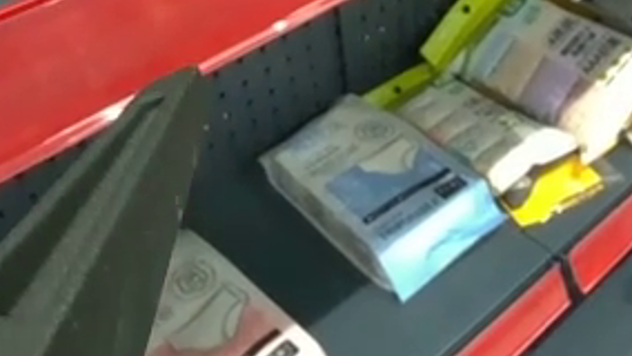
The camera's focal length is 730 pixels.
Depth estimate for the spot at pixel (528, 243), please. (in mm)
approximately 636 millimeters
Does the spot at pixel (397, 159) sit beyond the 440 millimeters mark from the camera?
yes
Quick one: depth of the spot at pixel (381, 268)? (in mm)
approximately 601 millimeters
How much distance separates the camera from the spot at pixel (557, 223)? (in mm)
approximately 646 millimeters
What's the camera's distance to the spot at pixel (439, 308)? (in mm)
approximately 610 millimeters
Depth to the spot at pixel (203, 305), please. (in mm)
approximately 598 millimeters
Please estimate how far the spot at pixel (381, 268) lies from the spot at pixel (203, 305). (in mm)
approximately 142 millimeters
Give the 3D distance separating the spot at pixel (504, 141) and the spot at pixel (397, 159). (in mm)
approximately 101 millimeters
